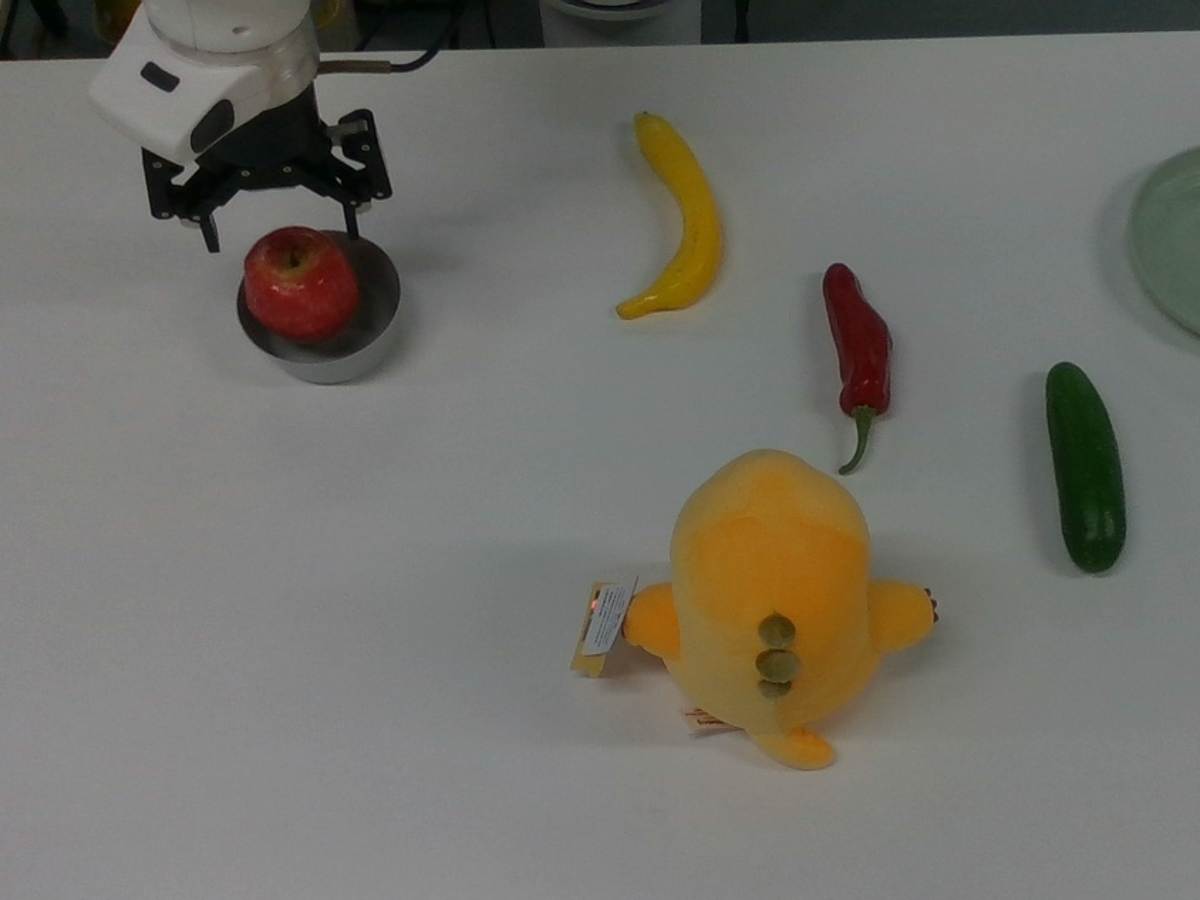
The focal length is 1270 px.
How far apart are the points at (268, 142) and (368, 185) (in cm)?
9.9
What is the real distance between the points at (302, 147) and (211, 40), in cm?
11.1
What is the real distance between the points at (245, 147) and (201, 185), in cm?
8.6
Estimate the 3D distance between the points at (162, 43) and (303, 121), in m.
0.094
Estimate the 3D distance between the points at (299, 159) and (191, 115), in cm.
13.2
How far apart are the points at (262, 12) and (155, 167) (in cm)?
16.4
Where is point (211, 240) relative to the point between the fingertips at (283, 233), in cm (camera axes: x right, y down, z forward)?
-3.9, 1.1, -2.8
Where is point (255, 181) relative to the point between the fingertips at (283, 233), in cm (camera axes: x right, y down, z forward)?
0.6, -1.9, -7.0
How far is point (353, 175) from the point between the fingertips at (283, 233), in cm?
7.3
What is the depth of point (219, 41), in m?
0.667
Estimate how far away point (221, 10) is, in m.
0.654
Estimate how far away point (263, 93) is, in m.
0.702
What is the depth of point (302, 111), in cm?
75.3
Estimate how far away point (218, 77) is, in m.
0.680
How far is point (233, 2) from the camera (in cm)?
65.1
